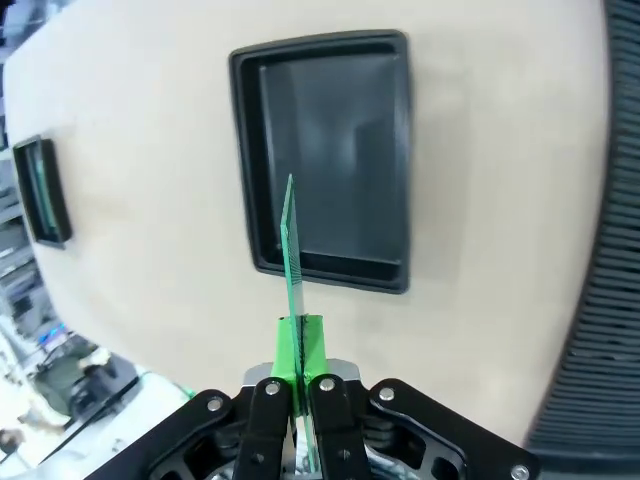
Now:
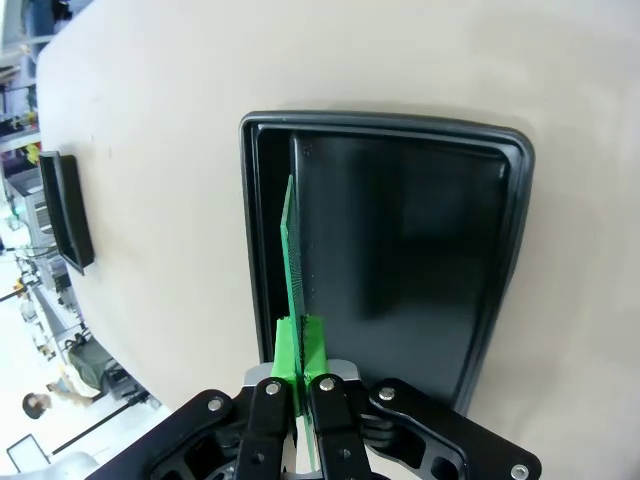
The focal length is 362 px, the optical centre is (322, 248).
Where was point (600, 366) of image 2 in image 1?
[497, 183]
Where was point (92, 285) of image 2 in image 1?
[68, 265]
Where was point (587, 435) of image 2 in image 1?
[511, 248]
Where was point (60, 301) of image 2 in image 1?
[19, 331]
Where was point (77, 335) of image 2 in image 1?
[38, 366]
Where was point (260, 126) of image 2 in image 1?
[242, 57]
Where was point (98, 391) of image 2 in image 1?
[68, 417]
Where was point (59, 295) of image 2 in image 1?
[17, 324]
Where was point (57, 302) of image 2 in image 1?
[15, 332]
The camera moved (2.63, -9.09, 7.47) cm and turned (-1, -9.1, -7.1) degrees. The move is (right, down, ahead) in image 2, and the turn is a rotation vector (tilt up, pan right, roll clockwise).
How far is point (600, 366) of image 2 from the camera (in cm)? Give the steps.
Same point in image 1: (497, 183)
Lens distortion: too large to triangulate
Estimated depth: about 13.5 cm
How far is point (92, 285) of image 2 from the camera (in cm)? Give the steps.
Same point in image 1: (68, 265)
Lens distortion: too large to triangulate
Estimated depth: about 52.7 cm
